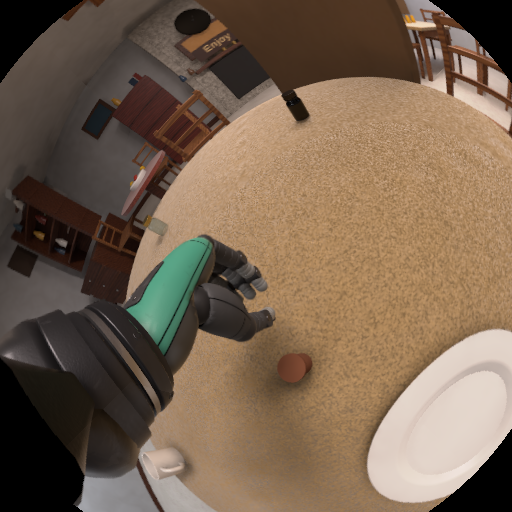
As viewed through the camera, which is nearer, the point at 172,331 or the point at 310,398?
the point at 172,331

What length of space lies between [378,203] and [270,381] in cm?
31.1

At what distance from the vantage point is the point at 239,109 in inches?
117.55

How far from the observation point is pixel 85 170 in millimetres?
2867

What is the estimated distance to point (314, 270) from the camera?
260 mm

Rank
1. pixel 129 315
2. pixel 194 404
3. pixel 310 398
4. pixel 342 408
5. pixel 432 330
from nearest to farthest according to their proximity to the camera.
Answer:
pixel 129 315, pixel 432 330, pixel 342 408, pixel 310 398, pixel 194 404

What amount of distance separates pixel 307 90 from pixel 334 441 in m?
0.921

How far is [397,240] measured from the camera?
0.199m

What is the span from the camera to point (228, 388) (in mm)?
263

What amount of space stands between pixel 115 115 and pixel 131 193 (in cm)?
201.7

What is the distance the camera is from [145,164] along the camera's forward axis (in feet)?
11.789

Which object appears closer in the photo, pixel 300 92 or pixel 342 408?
pixel 342 408

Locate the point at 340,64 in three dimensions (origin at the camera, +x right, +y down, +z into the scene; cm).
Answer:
(38.1, -86.3, 45.0)

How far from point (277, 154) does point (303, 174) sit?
122mm

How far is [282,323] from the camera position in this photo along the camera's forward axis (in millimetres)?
258

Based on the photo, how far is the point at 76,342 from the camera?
32 mm

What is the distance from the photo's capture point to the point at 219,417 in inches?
9.69

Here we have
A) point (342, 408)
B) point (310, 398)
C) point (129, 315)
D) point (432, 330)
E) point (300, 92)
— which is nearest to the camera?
point (129, 315)

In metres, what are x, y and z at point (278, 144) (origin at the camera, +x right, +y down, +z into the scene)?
(0.059, -0.292, 0.425)

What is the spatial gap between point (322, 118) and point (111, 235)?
330.0 centimetres

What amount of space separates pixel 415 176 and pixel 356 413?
1.153 feet

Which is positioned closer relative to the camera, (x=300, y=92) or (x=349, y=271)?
(x=349, y=271)

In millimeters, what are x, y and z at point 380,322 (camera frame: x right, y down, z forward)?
(151, 81, 181)
